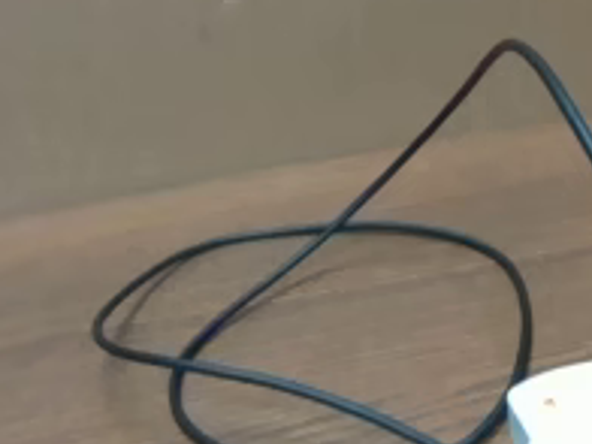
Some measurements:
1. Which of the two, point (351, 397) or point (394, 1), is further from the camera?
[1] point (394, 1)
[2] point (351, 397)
1
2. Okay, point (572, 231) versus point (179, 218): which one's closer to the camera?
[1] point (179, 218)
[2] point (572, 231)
2
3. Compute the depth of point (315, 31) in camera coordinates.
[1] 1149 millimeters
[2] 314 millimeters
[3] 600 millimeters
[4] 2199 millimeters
3
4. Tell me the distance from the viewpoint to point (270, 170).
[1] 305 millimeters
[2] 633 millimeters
2
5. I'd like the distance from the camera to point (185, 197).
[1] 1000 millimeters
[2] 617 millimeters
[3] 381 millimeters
2
